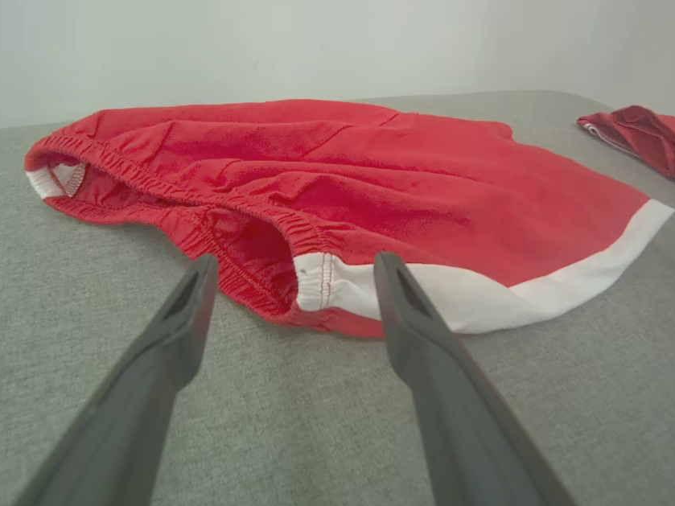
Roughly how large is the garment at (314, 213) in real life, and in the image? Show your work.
True span ≈ 36.8 cm
Edge pixels: (27, 174), (634, 257)
Span in the image = sqrt((634 - 27)^2 + (257 - 174)^2) = 613 px
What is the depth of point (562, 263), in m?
0.23
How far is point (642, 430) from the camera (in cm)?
17.8
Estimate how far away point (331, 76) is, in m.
0.60
